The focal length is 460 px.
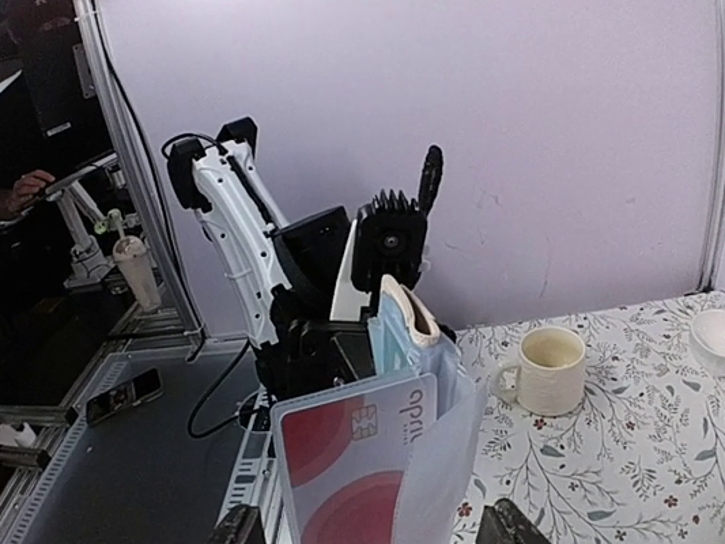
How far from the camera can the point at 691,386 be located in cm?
54.1

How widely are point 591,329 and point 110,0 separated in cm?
96.2

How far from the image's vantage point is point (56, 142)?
0.79 m

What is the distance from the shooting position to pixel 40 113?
0.71 m

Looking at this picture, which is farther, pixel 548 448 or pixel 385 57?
pixel 385 57

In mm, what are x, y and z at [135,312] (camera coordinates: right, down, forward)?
(-568, 97, 1064)

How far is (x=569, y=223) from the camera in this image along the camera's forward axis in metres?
0.74

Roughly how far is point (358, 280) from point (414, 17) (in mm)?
519

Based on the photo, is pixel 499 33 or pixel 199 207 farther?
pixel 499 33

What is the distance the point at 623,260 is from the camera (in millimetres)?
764

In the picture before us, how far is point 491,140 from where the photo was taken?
68.7cm

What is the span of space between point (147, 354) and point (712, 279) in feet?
3.80

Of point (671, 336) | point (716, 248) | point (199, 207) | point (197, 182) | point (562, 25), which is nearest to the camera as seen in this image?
point (197, 182)

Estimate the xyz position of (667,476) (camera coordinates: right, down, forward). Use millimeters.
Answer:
(366, 242, 435)

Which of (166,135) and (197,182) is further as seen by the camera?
(166,135)

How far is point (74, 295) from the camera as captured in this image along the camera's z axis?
4.153 feet

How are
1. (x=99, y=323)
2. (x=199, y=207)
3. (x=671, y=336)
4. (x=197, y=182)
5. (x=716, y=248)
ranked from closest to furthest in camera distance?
1. (x=197, y=182)
2. (x=199, y=207)
3. (x=671, y=336)
4. (x=716, y=248)
5. (x=99, y=323)

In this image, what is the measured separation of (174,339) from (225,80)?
1.775ft

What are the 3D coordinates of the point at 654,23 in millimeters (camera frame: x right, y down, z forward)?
(460, -397, 562)

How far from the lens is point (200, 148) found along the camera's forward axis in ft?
1.49

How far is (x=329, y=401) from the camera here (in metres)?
0.13

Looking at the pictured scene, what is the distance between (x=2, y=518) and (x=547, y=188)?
106.5 cm

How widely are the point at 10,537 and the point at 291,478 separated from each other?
0.73 meters
